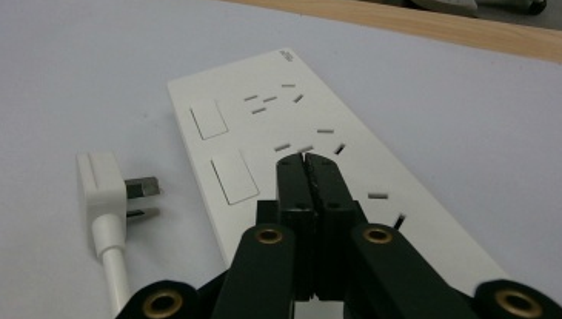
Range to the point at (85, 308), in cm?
13.6 centimetres.

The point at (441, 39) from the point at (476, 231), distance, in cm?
21.7 centimetres.

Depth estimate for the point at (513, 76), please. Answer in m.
0.226 metres.

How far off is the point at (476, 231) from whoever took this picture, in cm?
15.0 centimetres.

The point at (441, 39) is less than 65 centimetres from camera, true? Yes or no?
Yes.

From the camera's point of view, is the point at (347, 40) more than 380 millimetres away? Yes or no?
No.

